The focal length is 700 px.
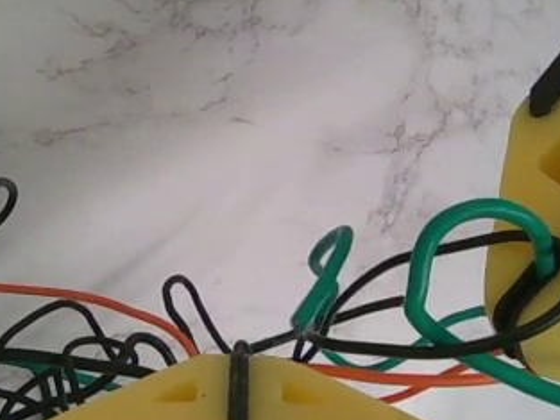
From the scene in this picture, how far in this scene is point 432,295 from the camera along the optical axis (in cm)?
32.2

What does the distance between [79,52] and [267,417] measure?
220 millimetres

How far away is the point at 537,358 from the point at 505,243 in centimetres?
1.8

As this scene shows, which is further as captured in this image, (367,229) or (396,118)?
(396,118)

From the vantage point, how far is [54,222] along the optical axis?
231 mm

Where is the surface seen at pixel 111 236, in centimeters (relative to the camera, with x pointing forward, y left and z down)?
(24.2, 5.9, 0.9)

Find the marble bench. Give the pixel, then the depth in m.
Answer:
[254,24], 0.329 m

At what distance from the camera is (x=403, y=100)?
1.216 feet

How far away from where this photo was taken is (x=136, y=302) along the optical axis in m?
0.237

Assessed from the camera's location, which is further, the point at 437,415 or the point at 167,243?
the point at 437,415

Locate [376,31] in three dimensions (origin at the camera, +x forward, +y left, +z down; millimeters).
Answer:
(383, -53, -98)

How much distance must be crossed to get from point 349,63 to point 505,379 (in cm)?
27.1

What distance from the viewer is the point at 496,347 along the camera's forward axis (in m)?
0.102

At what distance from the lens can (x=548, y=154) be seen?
4.48 inches

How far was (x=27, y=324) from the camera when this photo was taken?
8.32 inches

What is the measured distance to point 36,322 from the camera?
0.214 m

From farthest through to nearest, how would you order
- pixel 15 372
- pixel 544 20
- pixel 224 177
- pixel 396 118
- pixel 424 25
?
pixel 544 20
pixel 424 25
pixel 396 118
pixel 224 177
pixel 15 372

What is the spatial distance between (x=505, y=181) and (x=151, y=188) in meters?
0.165
